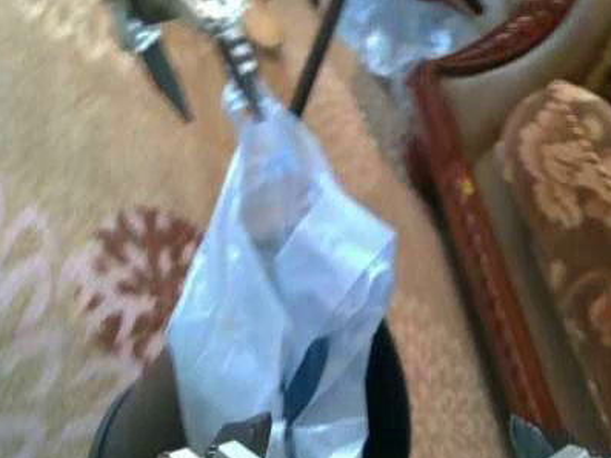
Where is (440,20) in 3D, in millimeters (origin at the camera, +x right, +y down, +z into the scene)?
(439, -503, 1607)

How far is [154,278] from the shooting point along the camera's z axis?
689 mm

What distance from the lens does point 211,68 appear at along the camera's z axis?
974 mm

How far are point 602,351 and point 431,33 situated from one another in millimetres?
996

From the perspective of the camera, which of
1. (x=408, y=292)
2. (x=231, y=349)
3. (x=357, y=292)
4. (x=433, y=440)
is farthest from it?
(x=408, y=292)

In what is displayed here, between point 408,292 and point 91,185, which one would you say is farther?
point 408,292

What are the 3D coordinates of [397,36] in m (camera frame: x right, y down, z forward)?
(0.279, -0.432, 1.505)

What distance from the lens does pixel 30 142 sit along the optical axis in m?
0.666

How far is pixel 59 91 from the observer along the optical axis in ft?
2.393

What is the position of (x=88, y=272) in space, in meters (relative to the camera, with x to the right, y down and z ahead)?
(-0.259, 0.041, 0.635)

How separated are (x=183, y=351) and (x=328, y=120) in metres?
0.854

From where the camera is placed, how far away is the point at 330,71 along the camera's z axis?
127.0 cm

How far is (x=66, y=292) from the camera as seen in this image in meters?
0.606

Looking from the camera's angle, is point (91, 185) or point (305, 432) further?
point (91, 185)

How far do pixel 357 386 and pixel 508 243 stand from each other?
0.709m

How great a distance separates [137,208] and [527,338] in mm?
717

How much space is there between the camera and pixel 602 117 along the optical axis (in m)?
0.877

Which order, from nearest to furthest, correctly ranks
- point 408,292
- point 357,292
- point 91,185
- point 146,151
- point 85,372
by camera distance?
point 357,292 → point 85,372 → point 91,185 → point 146,151 → point 408,292

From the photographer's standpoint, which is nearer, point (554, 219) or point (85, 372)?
point (85, 372)

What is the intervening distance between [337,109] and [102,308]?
2.367 ft

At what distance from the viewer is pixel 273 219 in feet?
1.310

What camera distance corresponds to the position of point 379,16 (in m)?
1.490

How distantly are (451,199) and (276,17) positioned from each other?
0.485m
